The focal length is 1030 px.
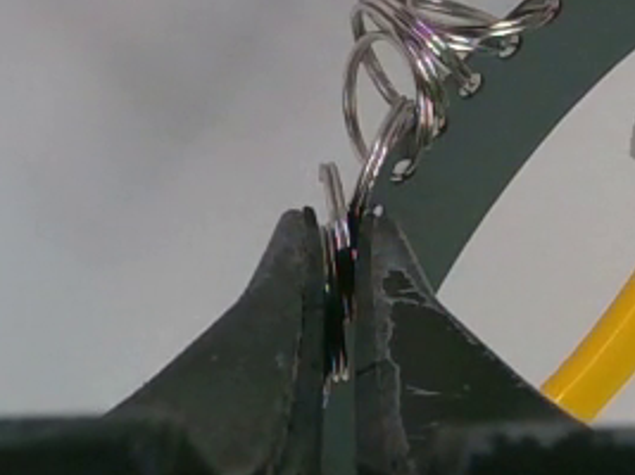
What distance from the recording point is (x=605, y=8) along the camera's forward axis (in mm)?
152

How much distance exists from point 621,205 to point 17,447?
0.327 metres

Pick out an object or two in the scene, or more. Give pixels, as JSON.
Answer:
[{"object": "keyring", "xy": [543, 58]}]

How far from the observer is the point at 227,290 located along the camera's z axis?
39.2 centimetres

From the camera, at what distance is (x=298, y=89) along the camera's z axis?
1.253ft

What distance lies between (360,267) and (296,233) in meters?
0.015

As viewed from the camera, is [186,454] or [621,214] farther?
[621,214]

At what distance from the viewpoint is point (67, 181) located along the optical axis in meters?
0.417

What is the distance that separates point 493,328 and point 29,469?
33.1 cm

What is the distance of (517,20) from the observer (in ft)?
0.476

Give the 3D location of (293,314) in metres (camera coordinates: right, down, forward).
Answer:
(-0.002, 0.007, 0.104)

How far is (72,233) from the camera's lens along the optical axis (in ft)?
1.364

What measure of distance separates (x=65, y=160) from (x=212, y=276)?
0.080 metres

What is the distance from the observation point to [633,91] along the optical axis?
0.339 metres

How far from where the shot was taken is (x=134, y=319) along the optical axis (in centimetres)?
40.6

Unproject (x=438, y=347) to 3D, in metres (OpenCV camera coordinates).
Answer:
(0.011, 0.010, 0.095)
